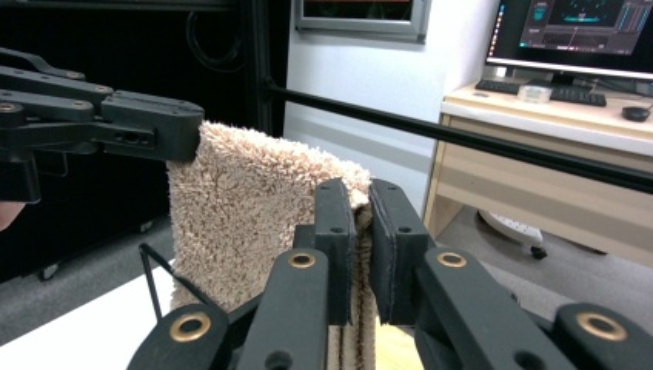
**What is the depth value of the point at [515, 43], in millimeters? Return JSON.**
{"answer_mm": 1394}

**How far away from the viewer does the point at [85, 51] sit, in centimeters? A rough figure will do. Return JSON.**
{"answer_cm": 107}

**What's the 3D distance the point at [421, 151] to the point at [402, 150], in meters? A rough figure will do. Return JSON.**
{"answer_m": 0.08}

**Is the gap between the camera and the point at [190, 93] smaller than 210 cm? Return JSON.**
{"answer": true}

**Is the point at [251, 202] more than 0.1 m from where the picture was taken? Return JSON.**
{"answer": true}

